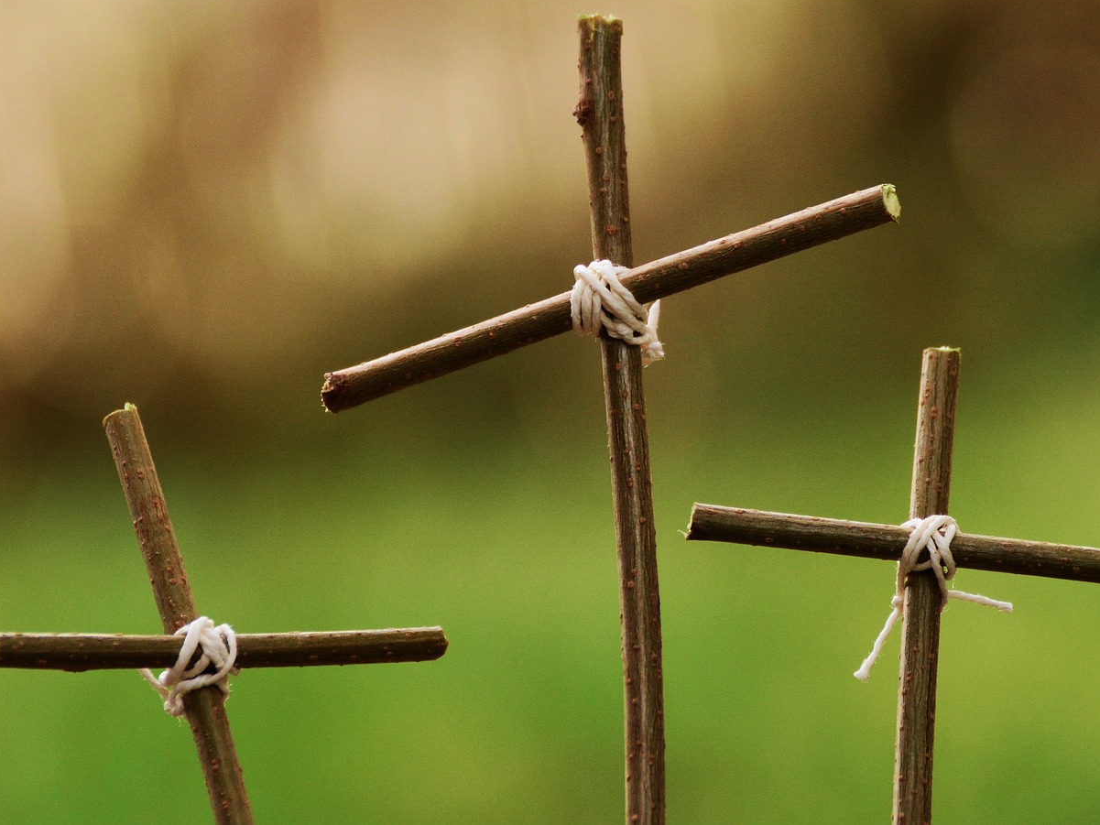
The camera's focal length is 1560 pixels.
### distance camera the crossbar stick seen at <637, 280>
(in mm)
266 millimeters

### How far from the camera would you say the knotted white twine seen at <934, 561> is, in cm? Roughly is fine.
28 centimeters

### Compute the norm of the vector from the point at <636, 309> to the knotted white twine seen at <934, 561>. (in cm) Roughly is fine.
7 centimeters

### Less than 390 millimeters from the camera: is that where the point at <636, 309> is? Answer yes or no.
yes

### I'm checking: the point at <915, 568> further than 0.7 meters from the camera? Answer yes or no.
no

